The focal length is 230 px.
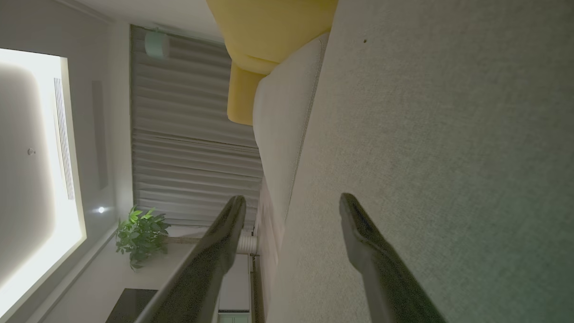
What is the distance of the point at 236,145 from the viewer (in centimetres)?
386.4

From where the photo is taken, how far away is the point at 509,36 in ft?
0.345

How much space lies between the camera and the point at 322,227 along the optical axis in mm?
255

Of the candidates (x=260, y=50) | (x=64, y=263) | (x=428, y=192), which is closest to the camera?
(x=428, y=192)

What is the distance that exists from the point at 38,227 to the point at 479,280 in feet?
11.392

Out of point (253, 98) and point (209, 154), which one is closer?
point (253, 98)

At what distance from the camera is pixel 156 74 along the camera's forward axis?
11.280 feet

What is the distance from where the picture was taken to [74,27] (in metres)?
2.593

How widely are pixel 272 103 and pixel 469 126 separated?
925 millimetres

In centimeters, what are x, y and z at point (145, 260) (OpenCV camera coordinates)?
(-198.2, 138.8, 313.0)

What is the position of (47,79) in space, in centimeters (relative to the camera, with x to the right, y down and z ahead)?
(-237.8, -81.5, 228.3)

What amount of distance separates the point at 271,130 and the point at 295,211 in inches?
22.16

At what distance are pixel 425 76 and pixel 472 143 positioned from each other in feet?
0.190

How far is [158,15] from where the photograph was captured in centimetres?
243.2

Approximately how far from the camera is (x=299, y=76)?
0.640 meters

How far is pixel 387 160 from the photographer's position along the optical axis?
17.1 centimetres

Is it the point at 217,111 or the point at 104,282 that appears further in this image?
the point at 217,111

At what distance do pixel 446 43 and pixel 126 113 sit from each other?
163.62 inches

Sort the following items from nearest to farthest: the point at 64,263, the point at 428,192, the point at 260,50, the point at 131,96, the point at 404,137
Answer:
1. the point at 428,192
2. the point at 404,137
3. the point at 260,50
4. the point at 64,263
5. the point at 131,96

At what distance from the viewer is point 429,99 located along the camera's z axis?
0.476 feet

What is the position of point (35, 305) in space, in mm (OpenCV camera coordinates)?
(-2599, 1465, 2128)

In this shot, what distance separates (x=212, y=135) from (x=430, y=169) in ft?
12.696

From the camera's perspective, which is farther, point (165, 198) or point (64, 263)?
point (165, 198)
